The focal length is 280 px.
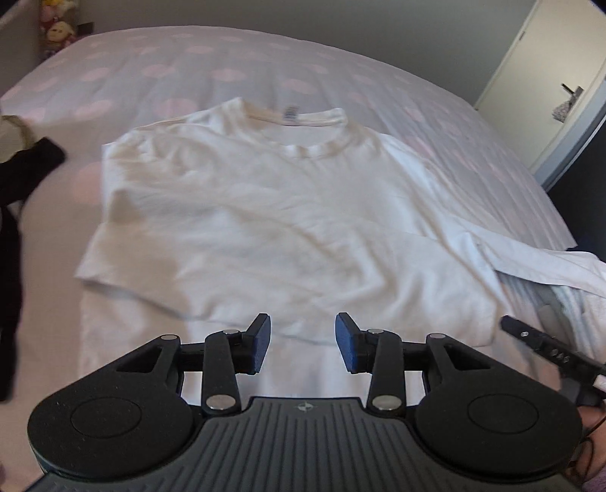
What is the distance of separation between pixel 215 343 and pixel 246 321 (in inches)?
5.60

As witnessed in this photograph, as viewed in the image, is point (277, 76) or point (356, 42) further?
point (356, 42)

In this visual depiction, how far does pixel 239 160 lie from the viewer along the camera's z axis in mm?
333

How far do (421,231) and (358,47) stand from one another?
67.26 inches

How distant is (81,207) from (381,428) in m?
0.328

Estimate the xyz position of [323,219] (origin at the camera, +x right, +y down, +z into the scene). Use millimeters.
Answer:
(24, -38, 319)

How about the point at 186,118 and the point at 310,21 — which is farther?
the point at 310,21

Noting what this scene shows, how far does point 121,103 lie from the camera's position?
351mm

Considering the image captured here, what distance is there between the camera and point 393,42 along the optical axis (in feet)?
4.711

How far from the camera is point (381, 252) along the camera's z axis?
0.317 meters

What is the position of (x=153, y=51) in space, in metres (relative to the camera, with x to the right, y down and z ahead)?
(-0.365, -0.496, 0.498)

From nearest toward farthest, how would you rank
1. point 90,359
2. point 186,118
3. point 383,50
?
point 90,359 < point 186,118 < point 383,50

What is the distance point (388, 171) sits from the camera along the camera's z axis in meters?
0.417

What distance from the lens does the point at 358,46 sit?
1453mm

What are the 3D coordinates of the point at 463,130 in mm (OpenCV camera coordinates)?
(499, -381, 720)

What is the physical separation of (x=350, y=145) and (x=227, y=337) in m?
0.393

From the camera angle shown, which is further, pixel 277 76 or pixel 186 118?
pixel 277 76

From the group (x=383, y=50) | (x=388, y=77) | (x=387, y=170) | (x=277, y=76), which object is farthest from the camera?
(x=383, y=50)

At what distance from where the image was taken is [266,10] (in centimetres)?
118.7

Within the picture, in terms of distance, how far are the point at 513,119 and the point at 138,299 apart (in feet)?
8.374

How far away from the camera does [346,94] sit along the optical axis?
1.866 feet

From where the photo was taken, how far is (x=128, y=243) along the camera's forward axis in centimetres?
23.4

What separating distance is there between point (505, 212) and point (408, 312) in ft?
1.392
